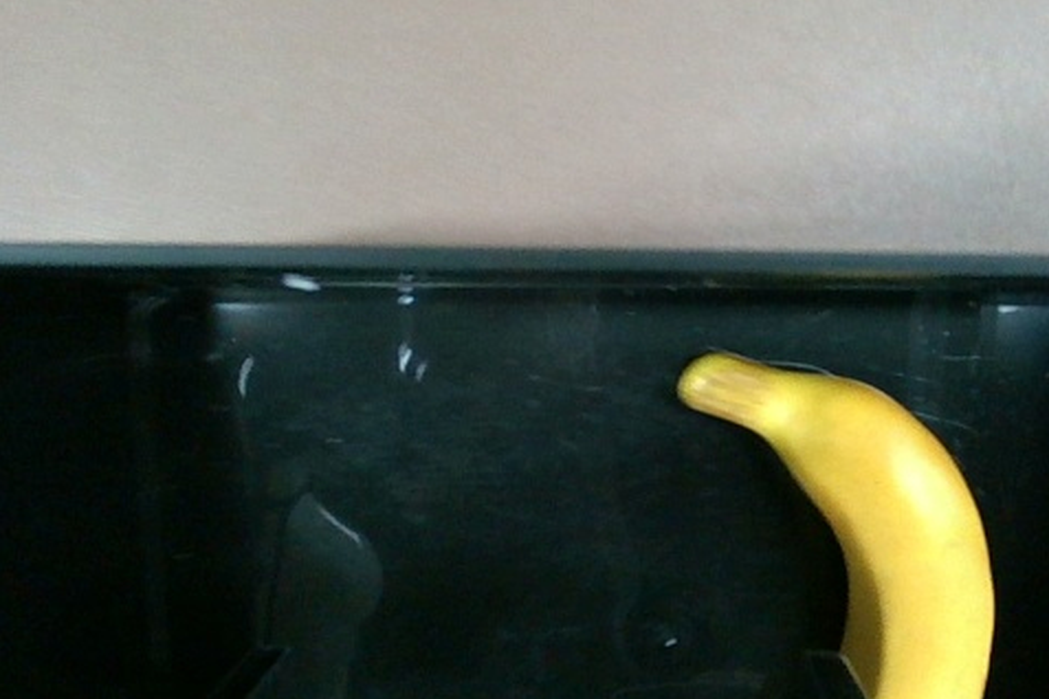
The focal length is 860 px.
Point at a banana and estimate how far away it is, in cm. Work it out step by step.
Pixel: (874, 471)
Endpoints: (780, 370), (982, 697)
Size in the image = sqrt((982 - 780)^2 + (697 - 370)^2) = 384 px
True size: about 10.7 cm
Distance = focal length * true size / size in the image = 860 * 10.7 / 384 = 24.0 cm
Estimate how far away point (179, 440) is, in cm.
24.2
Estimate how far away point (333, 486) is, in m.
0.25
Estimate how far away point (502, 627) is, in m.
0.26
